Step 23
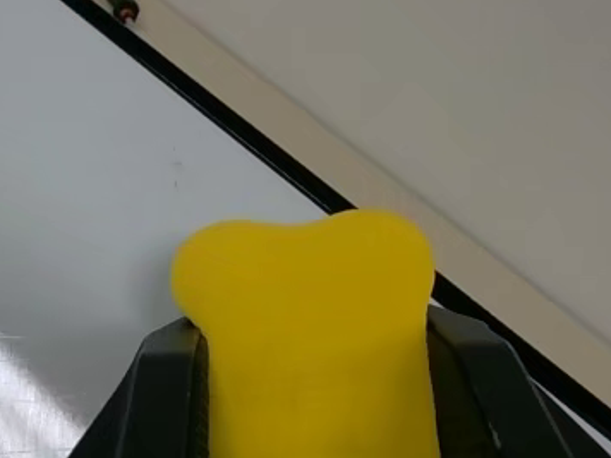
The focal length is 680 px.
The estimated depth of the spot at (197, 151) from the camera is 12 centimeters.
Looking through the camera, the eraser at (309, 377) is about 9 centimeters away.
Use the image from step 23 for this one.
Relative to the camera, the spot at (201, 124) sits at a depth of 13 centimeters.
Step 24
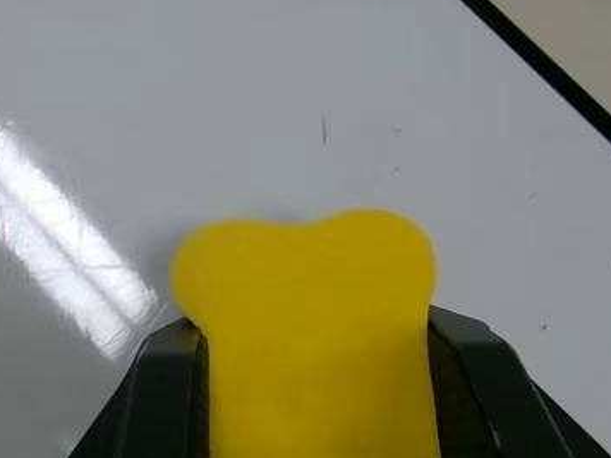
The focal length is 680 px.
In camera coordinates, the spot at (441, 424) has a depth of 8 centimeters.
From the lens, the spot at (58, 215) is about 11 centimeters away.
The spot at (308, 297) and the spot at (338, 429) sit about 2 centimeters from each other.
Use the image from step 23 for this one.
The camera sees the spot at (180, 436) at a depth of 7 centimeters.
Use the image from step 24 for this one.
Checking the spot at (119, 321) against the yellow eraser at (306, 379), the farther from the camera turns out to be the spot at (119, 321).
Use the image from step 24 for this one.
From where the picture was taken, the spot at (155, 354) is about 8 centimeters away.
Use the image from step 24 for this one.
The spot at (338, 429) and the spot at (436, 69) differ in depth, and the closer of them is the spot at (338, 429).
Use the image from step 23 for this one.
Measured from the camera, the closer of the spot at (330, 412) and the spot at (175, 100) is the spot at (330, 412).
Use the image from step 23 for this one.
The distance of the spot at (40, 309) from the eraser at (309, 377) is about 5 centimeters.
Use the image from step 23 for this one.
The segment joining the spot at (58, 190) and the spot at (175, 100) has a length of 3 centimeters.
